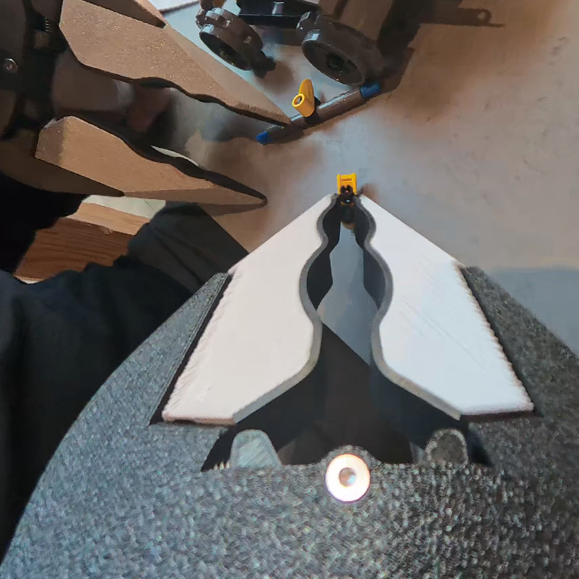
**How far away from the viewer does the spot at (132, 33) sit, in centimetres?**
15.8 cm or so.

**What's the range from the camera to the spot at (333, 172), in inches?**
Close to 6.6 in.

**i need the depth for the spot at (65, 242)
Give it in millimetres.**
Maybe 1018 mm.

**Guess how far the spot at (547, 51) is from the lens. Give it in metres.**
0.111 m or so.

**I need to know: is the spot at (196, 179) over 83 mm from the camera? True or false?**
True

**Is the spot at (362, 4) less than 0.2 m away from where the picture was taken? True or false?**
True

